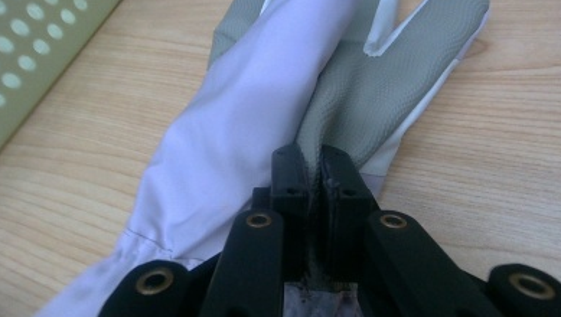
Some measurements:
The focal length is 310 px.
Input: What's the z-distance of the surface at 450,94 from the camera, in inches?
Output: 5.5 inches
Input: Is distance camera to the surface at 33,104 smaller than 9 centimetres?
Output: No
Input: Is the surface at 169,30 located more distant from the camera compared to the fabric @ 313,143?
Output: Yes
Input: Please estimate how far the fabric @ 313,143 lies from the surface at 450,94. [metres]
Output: 0.083 metres
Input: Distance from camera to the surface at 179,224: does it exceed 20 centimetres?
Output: No
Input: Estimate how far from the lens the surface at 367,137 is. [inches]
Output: 4.2 inches
